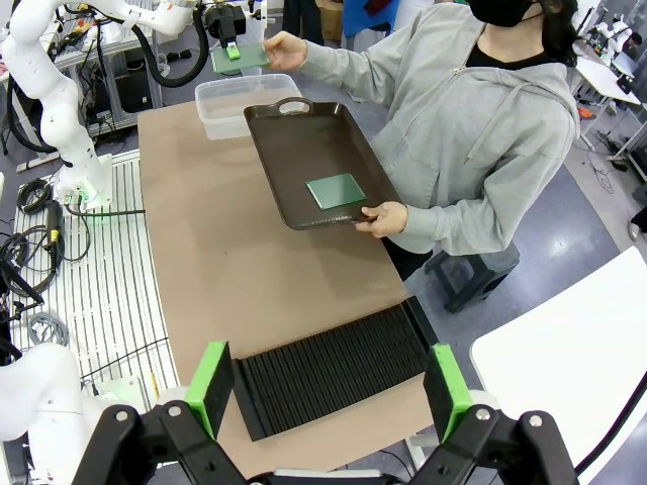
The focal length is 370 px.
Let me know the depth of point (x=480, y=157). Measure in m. The range from the camera to point (x=480, y=157) is 0.685m.
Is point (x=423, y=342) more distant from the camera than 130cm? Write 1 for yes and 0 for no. 0
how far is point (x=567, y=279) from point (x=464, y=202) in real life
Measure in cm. In the real scene, point (x=464, y=202) and point (x=567, y=279) are separated by 205.2cm, point to point.
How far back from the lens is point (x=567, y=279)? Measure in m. From the lens, point (x=567, y=279) is about 2.196m away.
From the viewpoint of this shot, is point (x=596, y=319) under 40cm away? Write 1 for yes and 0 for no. 0
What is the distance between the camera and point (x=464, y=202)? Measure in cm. Looking through the camera, point (x=464, y=202) is about 77.2cm away.
